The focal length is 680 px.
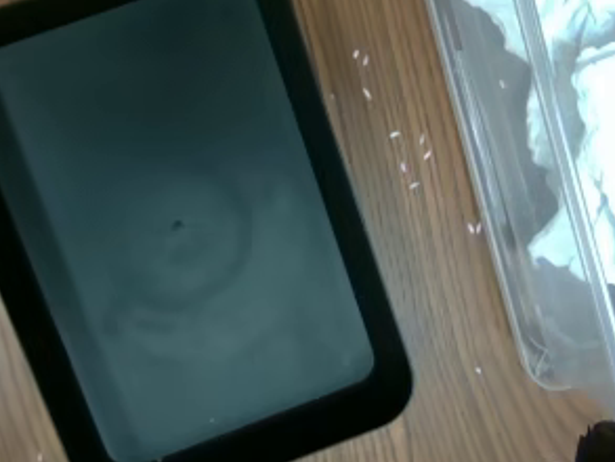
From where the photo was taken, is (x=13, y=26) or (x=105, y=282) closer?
(x=13, y=26)

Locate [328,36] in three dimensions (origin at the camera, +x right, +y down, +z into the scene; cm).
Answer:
(1.1, -11.0, 38.5)

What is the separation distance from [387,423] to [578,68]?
227 mm

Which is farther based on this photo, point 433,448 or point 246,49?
point 433,448

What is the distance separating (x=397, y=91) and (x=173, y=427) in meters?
0.235

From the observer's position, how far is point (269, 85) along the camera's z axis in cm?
38.0

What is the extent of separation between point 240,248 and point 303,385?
91 millimetres

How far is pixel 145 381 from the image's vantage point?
15.41 inches

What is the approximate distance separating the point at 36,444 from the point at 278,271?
171 millimetres

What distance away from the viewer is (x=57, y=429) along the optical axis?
37.5 cm

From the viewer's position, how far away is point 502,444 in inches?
17.35

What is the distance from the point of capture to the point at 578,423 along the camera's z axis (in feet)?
1.473

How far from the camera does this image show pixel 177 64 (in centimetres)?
36.9

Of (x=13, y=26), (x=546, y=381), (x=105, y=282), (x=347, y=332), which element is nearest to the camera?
(x=13, y=26)

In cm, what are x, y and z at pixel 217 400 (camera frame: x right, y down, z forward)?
(-5.4, 9.9, 40.1)

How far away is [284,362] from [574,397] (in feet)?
0.618

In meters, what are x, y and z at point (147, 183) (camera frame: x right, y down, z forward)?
(-0.090, -0.026, 0.376)

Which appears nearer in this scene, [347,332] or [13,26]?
[13,26]

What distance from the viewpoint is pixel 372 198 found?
1.322 ft

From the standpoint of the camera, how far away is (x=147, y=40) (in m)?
0.365

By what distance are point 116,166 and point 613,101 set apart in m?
0.267

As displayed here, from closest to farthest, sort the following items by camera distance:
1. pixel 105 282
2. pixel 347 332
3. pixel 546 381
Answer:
pixel 105 282 < pixel 347 332 < pixel 546 381

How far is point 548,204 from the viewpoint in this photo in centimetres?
39.9
